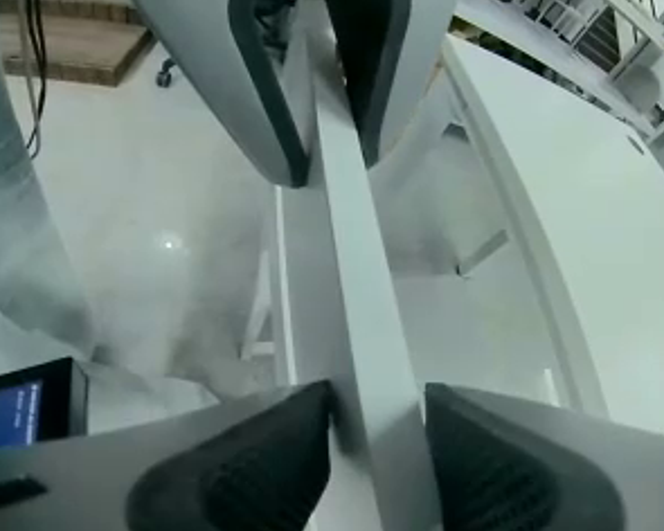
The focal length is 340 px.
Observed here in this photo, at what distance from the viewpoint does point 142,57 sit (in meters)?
1.257

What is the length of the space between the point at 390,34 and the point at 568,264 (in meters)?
0.283

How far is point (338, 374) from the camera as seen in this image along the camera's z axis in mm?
120

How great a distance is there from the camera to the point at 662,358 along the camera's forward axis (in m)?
0.265

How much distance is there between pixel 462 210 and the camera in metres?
1.408

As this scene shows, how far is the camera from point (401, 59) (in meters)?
0.108

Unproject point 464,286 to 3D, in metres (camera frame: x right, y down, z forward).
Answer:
(0.499, 0.089, 1.221)

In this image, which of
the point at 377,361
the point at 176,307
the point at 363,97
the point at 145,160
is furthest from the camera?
the point at 145,160

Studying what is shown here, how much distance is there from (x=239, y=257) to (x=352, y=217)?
3.124 feet

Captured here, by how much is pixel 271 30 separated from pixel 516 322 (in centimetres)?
177.6

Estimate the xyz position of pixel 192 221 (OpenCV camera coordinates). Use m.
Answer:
(-0.442, -0.131, 1.038)

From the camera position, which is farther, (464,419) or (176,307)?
(176,307)

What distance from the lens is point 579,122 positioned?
0.472 meters

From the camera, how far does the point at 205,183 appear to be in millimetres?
1108

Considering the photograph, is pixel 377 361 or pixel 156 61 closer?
pixel 377 361

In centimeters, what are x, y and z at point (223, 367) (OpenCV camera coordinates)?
(-29.1, 27.7, 90.1)

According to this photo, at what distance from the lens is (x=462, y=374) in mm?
1051

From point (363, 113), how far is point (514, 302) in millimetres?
1351

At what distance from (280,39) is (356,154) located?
1.750 metres

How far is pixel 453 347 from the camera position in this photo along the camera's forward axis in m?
1.089

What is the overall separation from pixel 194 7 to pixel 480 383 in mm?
1208

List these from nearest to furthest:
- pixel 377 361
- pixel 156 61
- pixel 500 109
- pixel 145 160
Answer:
pixel 377 361 < pixel 500 109 < pixel 145 160 < pixel 156 61

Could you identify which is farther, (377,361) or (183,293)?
(183,293)
